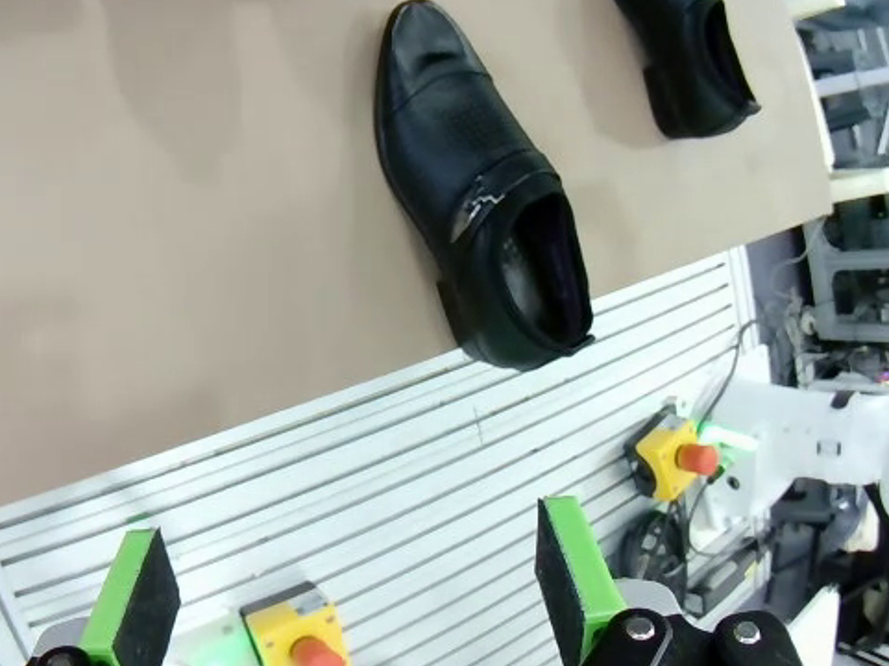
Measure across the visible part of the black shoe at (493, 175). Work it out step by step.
Real span ~ 10.0 cm
Opposite edges: (409, 212), (542, 154)
Span in pixels = sqrt((542 - 409)**2 + (212 - 154)**2) = 145 px
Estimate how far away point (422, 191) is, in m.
0.45
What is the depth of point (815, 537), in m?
2.26
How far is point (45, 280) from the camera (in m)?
0.37
